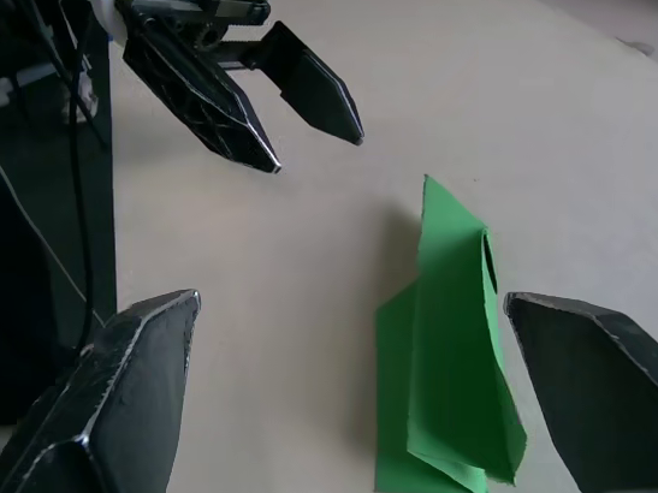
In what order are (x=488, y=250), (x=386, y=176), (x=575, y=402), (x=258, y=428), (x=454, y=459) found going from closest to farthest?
(x=575, y=402)
(x=454, y=459)
(x=258, y=428)
(x=488, y=250)
(x=386, y=176)

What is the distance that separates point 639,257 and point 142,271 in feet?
0.78

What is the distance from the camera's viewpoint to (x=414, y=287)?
0.21 m

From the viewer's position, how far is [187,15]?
0.19 m

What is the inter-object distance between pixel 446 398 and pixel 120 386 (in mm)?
119

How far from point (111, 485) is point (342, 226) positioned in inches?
7.63

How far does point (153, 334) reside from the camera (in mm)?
76

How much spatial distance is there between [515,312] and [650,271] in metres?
0.15

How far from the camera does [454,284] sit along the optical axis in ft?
0.61

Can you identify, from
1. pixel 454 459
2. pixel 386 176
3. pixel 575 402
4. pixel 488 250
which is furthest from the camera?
pixel 386 176

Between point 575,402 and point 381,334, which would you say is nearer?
point 575,402

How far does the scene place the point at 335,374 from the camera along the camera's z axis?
18.9cm

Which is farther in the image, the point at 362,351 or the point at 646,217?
the point at 646,217

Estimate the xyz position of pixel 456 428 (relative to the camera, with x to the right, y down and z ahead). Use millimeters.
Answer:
(41, 59, 151)

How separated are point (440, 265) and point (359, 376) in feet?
0.18

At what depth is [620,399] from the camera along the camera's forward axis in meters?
0.07

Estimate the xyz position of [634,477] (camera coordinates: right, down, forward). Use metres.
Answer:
(0.044, 0.033, 0.066)

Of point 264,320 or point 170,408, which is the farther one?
point 264,320

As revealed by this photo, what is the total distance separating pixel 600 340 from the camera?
2.87 inches

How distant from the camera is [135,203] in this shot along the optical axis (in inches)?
10.39

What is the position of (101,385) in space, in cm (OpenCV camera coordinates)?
(-3.0, 1.9, 6.2)

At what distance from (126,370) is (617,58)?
1.265 ft

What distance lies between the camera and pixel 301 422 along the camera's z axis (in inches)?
6.94
